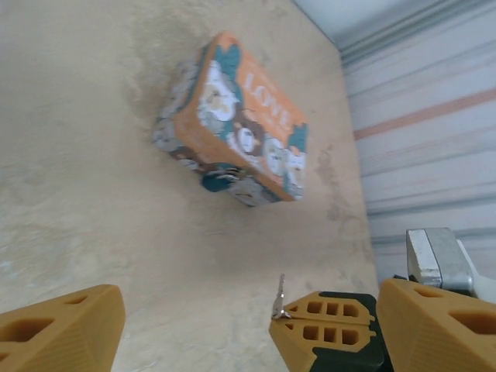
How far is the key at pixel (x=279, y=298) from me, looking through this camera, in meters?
0.215

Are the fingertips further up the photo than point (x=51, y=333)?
yes

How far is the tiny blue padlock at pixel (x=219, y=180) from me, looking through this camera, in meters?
0.335

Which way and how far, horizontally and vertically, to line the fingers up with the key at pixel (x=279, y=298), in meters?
right: 0.023 and down: 0.096

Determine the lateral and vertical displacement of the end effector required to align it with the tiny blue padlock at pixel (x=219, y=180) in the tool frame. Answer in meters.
left: 0.030 and down: 0.072

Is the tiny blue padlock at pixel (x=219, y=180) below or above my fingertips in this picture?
above

